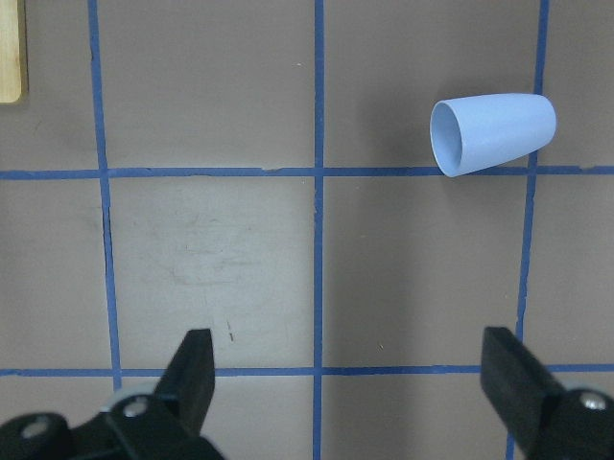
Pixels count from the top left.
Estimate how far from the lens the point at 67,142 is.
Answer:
Roughly 48.9 centimeters.
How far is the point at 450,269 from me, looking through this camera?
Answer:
Roughly 51.5 centimeters.
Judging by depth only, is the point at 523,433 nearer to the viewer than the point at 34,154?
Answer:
Yep.
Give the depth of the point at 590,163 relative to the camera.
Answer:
Roughly 50.2 centimeters.
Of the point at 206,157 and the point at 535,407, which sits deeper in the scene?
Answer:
The point at 206,157.
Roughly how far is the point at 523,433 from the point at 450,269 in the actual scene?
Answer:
Roughly 41.4 centimeters.
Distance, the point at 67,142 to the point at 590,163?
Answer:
Roughly 57.9 centimeters.
